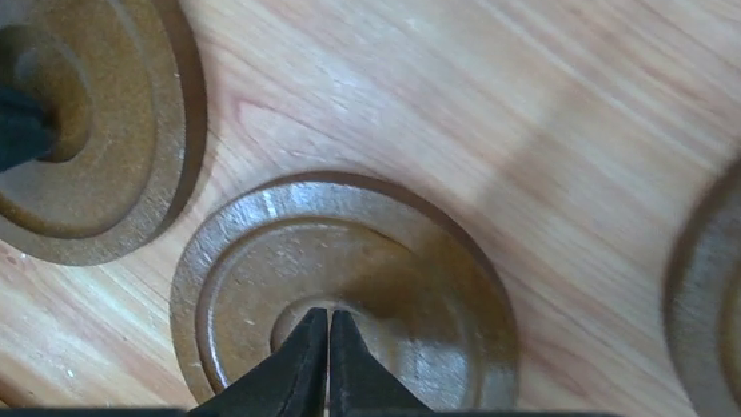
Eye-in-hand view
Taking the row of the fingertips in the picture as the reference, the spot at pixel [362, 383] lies below it.
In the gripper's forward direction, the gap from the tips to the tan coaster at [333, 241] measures 16 mm.
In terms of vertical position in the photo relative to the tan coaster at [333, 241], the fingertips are further down.
